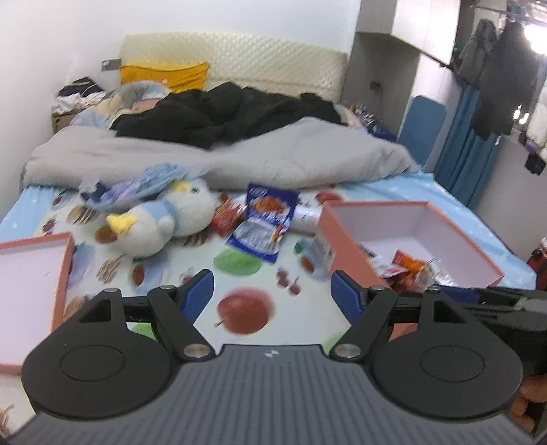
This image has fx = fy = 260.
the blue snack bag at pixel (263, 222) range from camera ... 550 mm.
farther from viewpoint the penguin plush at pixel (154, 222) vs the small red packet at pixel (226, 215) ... The small red packet.
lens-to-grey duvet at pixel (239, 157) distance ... 728 mm.
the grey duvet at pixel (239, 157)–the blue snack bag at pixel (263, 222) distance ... 266 mm.
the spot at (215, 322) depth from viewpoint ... 385 mm.
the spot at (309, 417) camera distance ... 38 mm.
